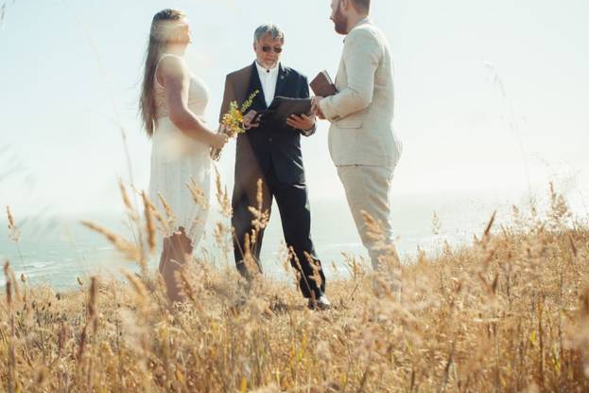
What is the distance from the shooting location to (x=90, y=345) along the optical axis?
135cm

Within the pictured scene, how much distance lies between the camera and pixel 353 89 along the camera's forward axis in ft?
11.3

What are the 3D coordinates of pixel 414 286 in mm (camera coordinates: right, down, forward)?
(355, 264, 1398)

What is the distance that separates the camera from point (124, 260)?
100cm

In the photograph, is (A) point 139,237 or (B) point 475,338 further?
(B) point 475,338

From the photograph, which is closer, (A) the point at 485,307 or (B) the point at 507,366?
(A) the point at 485,307

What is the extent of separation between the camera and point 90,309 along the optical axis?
4.07ft

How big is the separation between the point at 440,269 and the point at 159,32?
9.45 feet

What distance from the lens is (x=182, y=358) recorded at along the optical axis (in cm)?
174

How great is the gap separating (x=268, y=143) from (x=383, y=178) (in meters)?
1.43

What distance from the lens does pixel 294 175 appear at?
4.60 m

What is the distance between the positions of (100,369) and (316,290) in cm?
259

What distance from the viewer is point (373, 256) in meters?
3.34

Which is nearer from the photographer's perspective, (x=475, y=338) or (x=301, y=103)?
(x=475, y=338)

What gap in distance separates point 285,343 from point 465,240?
518 centimetres

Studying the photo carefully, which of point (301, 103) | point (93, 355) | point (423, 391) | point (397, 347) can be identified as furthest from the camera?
point (301, 103)

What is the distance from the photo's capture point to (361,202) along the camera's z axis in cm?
355

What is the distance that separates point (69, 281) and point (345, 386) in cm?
2443

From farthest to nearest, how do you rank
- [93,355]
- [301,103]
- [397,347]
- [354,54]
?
[301,103]
[354,54]
[397,347]
[93,355]

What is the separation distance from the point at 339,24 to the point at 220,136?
1.38 metres

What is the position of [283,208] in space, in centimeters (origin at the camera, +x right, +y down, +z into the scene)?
(-12, 11, 458)

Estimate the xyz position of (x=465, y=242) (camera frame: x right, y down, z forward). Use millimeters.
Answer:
(2472, 657, 6823)

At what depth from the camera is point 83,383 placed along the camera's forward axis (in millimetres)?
1592
